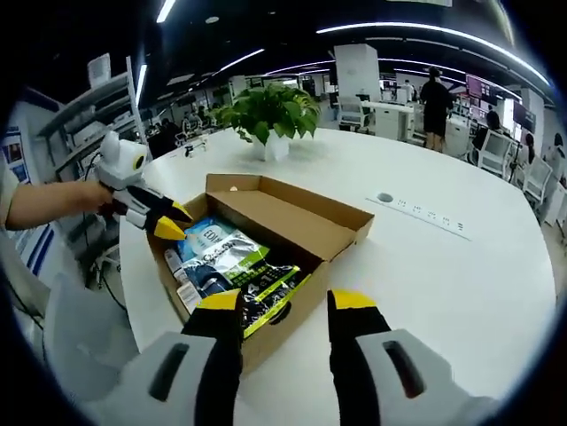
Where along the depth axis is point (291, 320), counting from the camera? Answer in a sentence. Point (291, 320) sits 17.8 cm from the camera.
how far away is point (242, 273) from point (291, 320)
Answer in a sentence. The Euclidean distance from point (291, 320) to point (242, 273) measures 8.7 cm.
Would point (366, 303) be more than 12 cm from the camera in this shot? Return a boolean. false
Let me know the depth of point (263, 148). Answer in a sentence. The scene depth at point (263, 148) is 68.0 cm.
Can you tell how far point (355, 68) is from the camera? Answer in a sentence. Point (355, 68) sits 390.9 cm from the camera.
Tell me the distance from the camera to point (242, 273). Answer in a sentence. The image puts point (242, 273) at a depth of 22.5 cm.
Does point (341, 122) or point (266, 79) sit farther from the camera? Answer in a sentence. Comparing point (266, 79) and point (341, 122), the more distant object is point (266, 79).
